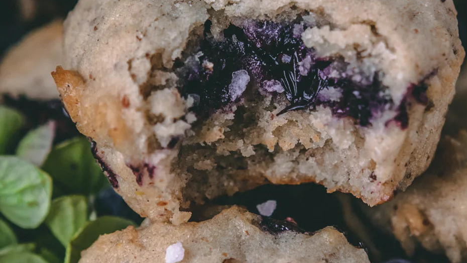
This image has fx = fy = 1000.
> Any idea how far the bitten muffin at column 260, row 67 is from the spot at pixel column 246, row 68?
0.1 inches
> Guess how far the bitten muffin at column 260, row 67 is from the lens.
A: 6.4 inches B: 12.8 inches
A: 6.4 inches
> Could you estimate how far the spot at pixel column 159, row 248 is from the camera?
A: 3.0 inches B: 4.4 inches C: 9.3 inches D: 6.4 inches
D: 6.4 inches
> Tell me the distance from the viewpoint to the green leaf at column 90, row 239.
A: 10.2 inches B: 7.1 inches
B: 7.1 inches
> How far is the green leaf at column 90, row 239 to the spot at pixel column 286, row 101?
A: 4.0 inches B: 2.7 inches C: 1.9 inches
C: 1.9 inches
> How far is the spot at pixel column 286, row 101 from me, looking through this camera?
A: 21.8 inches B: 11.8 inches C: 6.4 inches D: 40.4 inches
C: 6.4 inches
